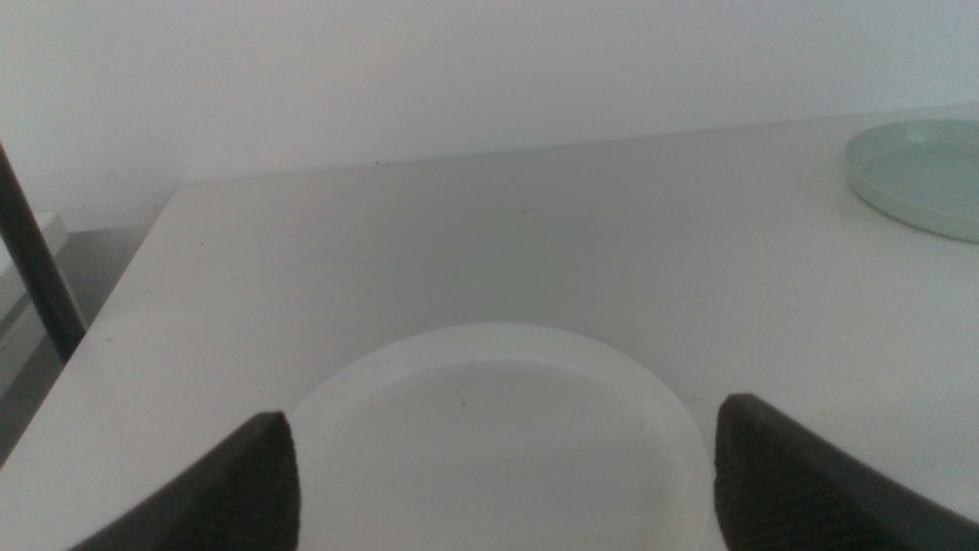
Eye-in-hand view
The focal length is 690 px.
1. Pick whichever of the white bowl at <490, 436> and the dark post at <37, 262> is closer to the fingertips.
The white bowl
